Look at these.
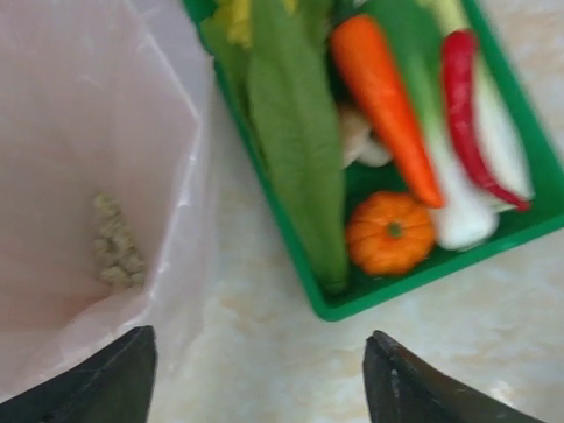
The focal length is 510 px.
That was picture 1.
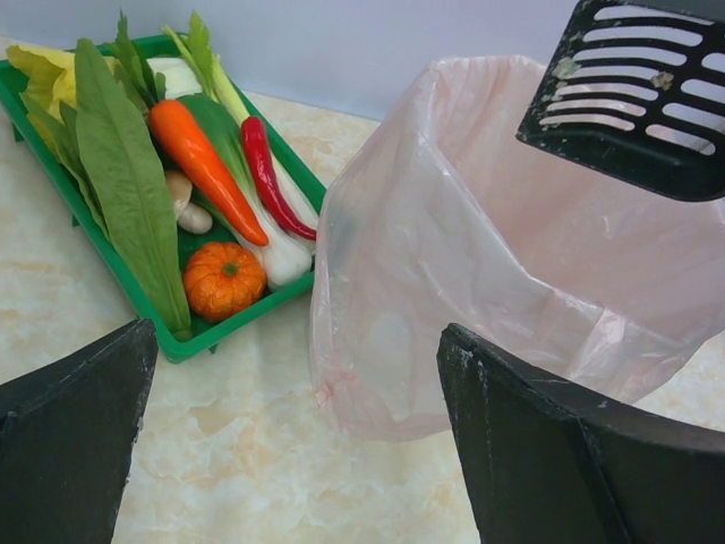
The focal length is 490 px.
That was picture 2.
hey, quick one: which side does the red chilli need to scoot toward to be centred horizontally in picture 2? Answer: Right.
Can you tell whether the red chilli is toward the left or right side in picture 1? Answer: Right.
